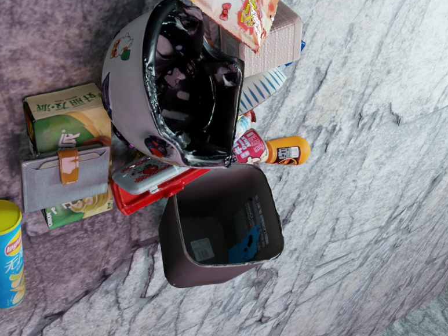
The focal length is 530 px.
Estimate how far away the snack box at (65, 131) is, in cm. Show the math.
Edge pixels: (61, 89), (85, 218)
Actual size ≈ 20.8 cm
Apparent size = √((85 - 61)² + (218 - 89)²) = 131 px
Distance from the camera = focal length × actual size / apparent size = 530 × 20.8 / 131 = 84.2 cm
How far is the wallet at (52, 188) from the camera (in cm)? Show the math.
Edge pixels: (21, 188), (109, 166)
Actual size ≈ 13.4 cm
Apparent size = √((109 - 21)² + (188 - 166)²) = 91 px
Distance from the camera = focal length × actual size / apparent size = 530 × 13.4 / 91 = 78.0 cm
